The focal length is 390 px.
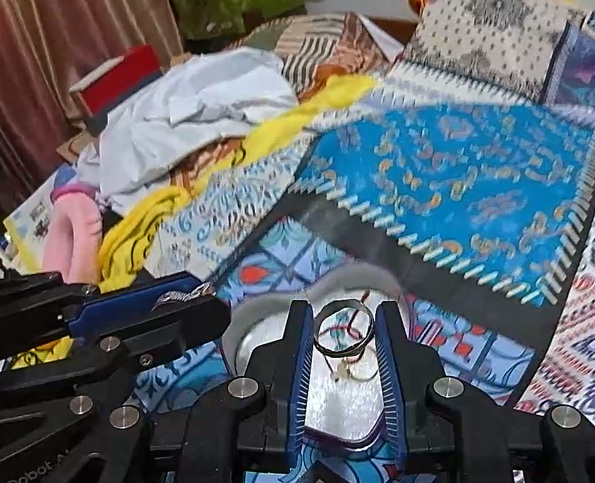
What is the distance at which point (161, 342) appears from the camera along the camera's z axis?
12.3cm

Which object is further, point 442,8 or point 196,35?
point 196,35

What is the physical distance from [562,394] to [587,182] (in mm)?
184

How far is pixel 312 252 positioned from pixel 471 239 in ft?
0.353

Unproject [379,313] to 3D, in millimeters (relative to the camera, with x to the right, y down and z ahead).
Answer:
(25, 22, 116)

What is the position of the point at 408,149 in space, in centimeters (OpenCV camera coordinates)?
(8.7, -7.3, 29.0)

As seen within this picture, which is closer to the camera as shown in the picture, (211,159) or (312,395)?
(312,395)

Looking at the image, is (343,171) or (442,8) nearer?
(343,171)

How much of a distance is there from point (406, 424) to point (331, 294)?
136mm

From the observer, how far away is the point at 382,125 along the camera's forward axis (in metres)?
0.306

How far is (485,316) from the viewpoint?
0.675 ft

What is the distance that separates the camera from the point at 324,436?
154 mm

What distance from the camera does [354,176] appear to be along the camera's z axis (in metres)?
0.280

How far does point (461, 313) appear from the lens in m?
0.211

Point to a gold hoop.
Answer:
[360, 368]

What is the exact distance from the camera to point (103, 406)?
88 mm

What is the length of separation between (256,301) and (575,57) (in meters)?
0.565

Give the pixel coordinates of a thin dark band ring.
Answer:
(344,328)

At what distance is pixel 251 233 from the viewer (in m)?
0.291
